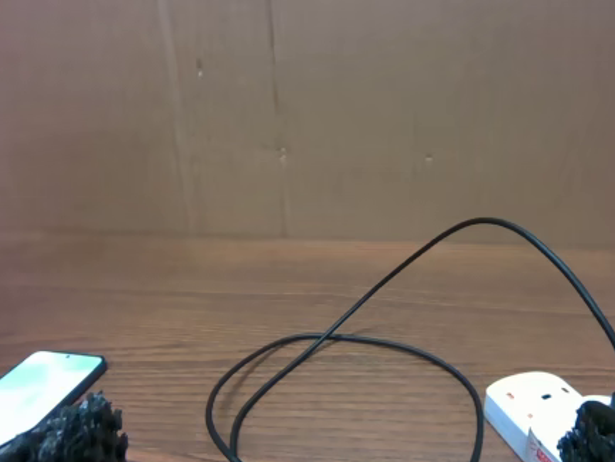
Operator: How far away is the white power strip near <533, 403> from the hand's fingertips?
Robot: ~10.4 inches.
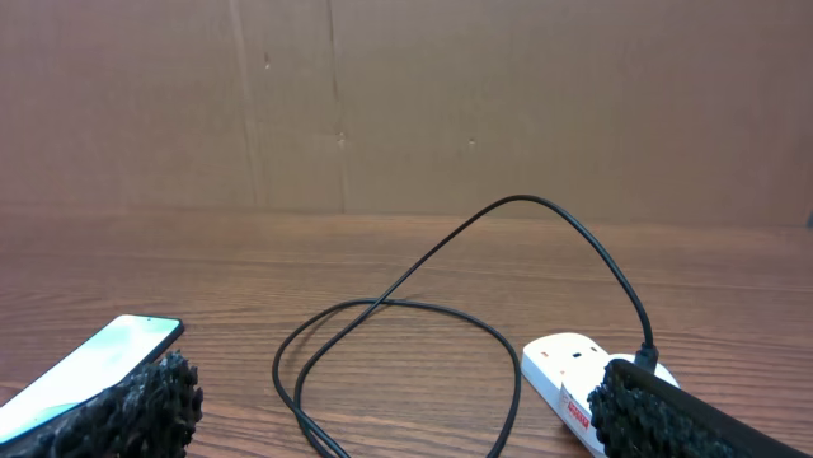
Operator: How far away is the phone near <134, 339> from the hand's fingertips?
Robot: ~15.0 inches.
